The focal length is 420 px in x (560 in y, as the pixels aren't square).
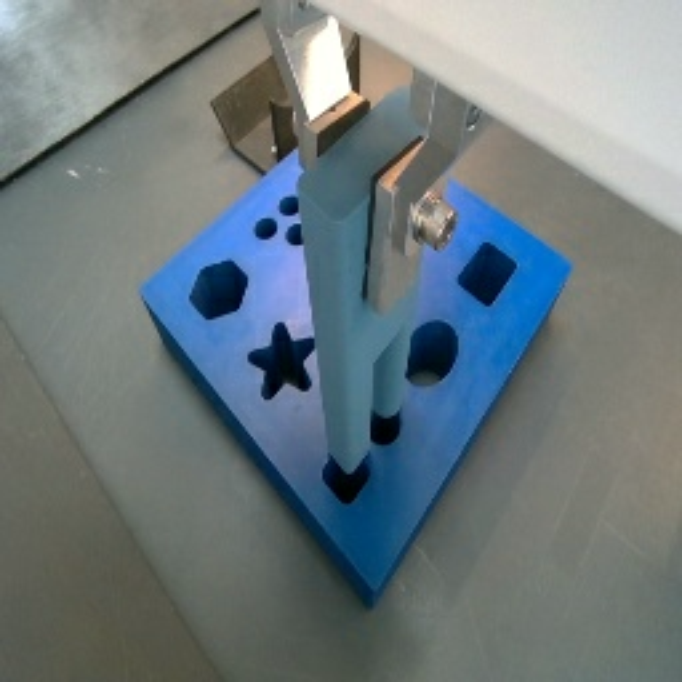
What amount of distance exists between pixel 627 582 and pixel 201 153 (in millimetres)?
462

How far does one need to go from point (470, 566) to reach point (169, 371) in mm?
246

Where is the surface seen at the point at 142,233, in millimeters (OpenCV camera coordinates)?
(-183, -80, 399)

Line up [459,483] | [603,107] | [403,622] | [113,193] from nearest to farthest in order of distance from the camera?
[603,107] < [403,622] < [459,483] < [113,193]

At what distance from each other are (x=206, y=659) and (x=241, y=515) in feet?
0.218

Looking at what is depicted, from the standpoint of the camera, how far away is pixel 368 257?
127 millimetres

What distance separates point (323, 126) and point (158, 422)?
0.819ft

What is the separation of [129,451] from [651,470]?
1.221 ft

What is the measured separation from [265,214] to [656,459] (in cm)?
31.9

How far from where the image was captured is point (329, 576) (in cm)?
26.5

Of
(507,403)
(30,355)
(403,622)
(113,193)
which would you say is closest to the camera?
(403,622)

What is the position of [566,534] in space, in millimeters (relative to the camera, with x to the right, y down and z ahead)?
(153, 94, 272)

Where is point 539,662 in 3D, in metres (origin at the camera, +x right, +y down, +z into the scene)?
(0.121, 0.140, 0.242)

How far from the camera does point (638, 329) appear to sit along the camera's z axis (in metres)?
0.339

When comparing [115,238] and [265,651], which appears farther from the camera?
[115,238]

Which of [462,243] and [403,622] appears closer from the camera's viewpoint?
[403,622]

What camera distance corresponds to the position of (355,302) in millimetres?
140

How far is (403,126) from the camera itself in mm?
128

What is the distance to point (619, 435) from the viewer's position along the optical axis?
0.300 metres

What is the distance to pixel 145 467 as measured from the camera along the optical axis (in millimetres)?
299

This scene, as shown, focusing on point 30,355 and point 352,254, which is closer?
point 352,254

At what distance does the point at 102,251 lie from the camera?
390 millimetres

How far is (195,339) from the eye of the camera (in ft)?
0.938
